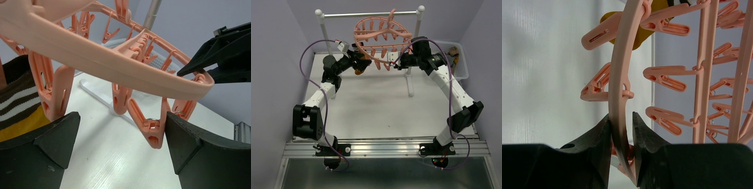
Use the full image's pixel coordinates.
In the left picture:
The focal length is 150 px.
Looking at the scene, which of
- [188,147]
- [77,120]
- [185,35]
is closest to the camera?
[188,147]

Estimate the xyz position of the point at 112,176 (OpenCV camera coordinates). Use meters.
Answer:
(-0.037, 0.212, 0.406)

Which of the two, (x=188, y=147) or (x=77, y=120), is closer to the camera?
(x=188, y=147)

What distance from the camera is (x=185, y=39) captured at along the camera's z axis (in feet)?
2.372

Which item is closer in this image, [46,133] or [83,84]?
[46,133]

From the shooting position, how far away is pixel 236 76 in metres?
0.202

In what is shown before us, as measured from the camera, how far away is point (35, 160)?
3.10 inches

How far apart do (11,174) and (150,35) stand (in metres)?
0.300

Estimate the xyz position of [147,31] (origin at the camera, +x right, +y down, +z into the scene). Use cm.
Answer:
(4.2, -13.0, 30.5)

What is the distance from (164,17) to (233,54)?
2.070 ft

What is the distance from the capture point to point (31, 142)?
0.077 meters

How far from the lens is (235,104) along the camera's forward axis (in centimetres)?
72.7

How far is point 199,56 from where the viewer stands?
0.221 metres

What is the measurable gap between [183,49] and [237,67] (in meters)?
0.587

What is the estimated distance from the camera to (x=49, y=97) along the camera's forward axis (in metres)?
0.118

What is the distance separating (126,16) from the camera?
0.279 metres

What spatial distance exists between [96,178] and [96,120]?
0.185 meters
